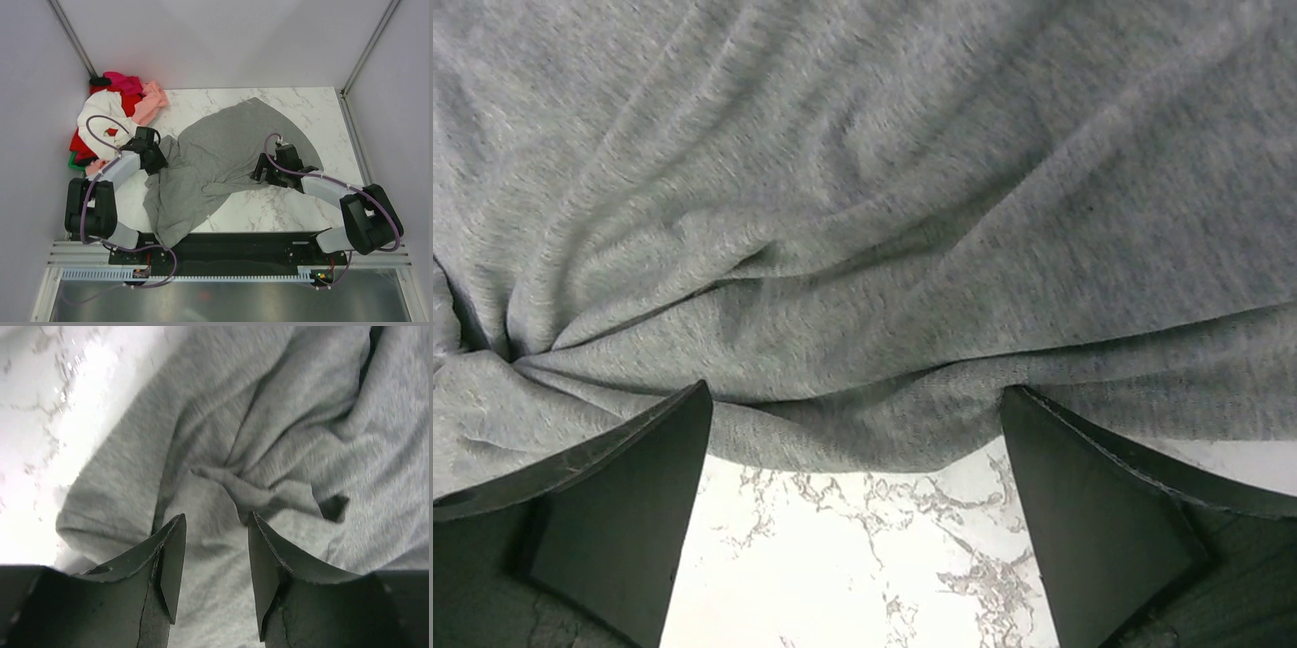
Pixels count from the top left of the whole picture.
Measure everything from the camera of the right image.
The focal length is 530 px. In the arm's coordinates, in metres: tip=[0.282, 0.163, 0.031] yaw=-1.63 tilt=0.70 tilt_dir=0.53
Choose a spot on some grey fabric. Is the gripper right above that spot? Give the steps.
Grey fabric: at (865, 203)
Spot straight below the gripper: (872, 383)
Offset right in the image ≈ -0.002 m
Offset up in the image ≈ 0.053 m
Image right, in the arm's axes = (cos(yaw), sin(yaw)) = (cos(-1.63), sin(-1.63)) = (-0.059, -0.998)
Image up, in the arm's axes = (-sin(yaw), cos(yaw)) = (0.998, -0.059)
Move = offset right × image right + offset up × image up = -0.002 × (-0.059, -0.998) + 0.053 × (0.998, -0.059) = (0.053, -0.001) m
Goal = tip + move = (0.282, 0.163) + (0.053, -0.001) = (0.335, 0.162) m
Distance to move = √(0.053² + (-0.001)²) = 0.053 m
Lined up (within 0.02 m)? 0.053 ≥ 0.02, so no
